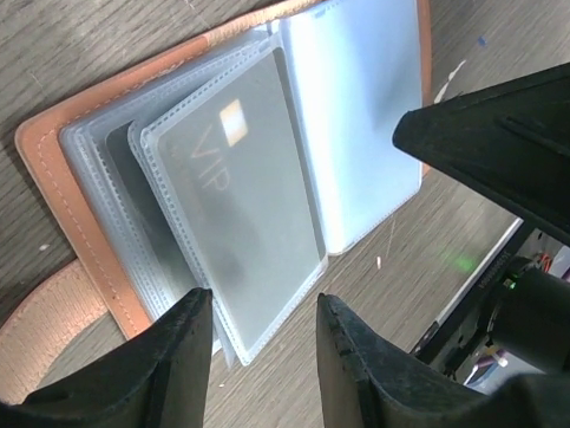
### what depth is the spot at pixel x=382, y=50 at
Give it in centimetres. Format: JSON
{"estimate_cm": 18.3}

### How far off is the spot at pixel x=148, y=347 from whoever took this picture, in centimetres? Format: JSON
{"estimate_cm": 9.6}

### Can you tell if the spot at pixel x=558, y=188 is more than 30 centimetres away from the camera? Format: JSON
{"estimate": false}

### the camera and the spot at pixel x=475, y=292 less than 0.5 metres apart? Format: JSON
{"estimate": true}

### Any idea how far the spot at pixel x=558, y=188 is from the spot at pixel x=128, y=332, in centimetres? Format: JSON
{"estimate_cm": 14.4}

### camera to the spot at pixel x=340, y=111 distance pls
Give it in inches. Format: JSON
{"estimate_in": 7.0}

